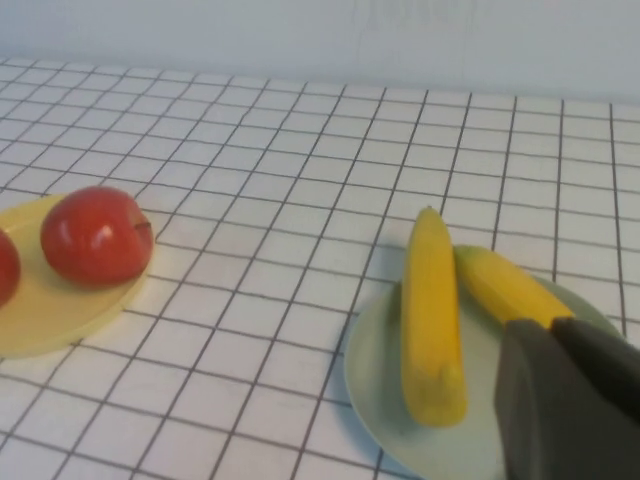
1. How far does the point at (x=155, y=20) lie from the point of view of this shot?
Approx. 75.3cm.
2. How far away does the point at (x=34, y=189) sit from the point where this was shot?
Approx. 63.0cm.
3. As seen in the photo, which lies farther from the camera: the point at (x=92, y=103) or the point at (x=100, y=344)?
The point at (x=92, y=103).
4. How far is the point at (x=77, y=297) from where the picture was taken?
Approx. 50.5cm.
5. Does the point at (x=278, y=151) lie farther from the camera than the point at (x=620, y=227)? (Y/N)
Y.
